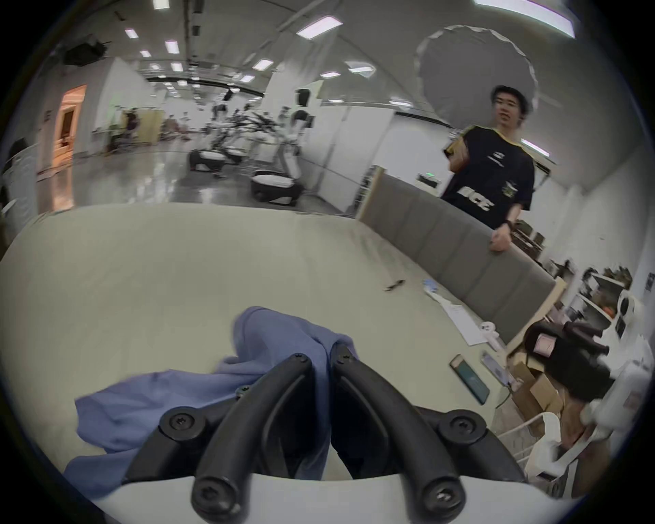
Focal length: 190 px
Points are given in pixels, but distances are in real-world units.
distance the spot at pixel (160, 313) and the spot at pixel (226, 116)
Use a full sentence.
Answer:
distance from the spot at pixel (160, 313) to the spot at pixel (226, 116) is roughly 359.4 cm
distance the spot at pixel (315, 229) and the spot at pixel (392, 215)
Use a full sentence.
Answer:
distance from the spot at pixel (315, 229) to the spot at pixel (392, 215) is roughly 49.0 cm
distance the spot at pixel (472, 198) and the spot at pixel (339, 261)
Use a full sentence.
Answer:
distance from the spot at pixel (472, 198) to the spot at pixel (339, 261) is roughly 70.5 cm
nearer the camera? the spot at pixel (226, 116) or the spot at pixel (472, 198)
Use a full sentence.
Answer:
From the camera's viewpoint, the closer of the spot at pixel (226, 116) and the spot at pixel (472, 198) is the spot at pixel (472, 198).
